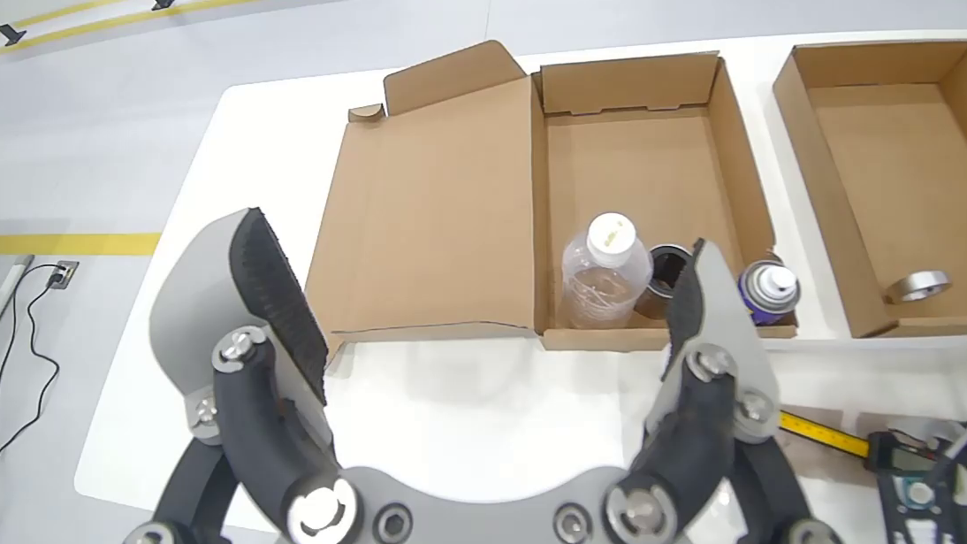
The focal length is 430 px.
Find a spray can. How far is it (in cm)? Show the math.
Pixel: (769, 286)
Edge pixels: (757, 261), (782, 316)
Size in pixels = √((782 − 757)² + (316 − 261)²) = 60 px
Physical size ≈ 4.6 cm
Depth = focal length × physical size / size in pixels = 430 × 4.6 / 60 = 33.0 cm
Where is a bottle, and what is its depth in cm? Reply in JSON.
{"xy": [608, 266], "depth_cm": 28.1}
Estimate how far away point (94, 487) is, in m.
0.430
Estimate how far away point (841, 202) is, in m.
0.382
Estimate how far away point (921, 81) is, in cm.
48.5
